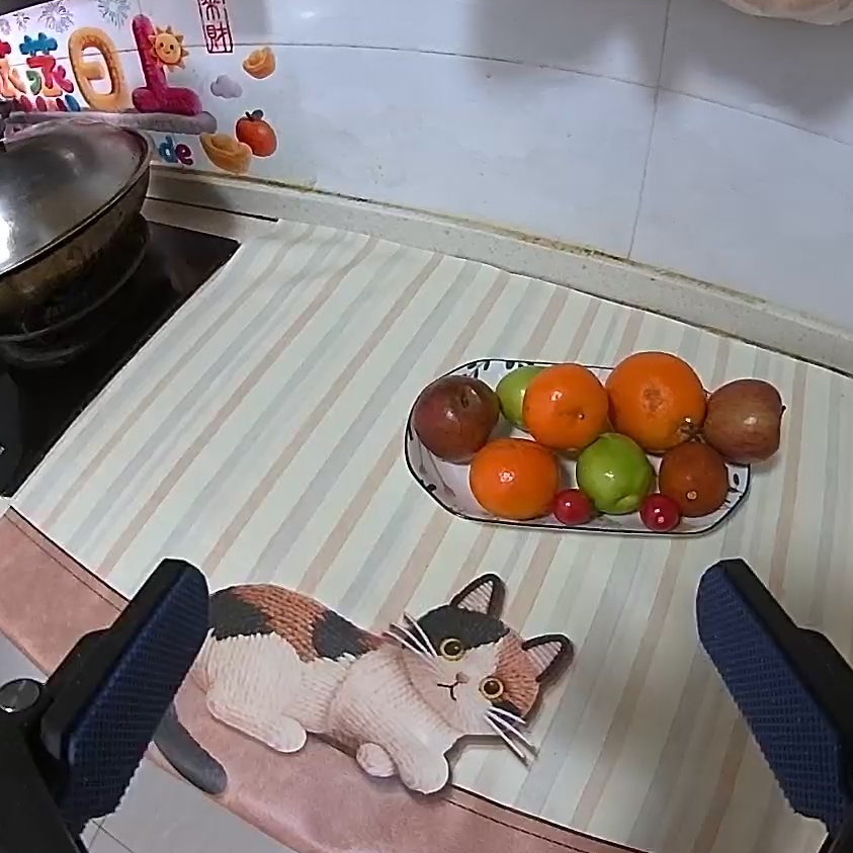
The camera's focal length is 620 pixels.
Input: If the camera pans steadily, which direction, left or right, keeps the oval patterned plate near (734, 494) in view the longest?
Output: Right
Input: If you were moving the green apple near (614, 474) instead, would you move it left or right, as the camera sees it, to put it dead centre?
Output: Left
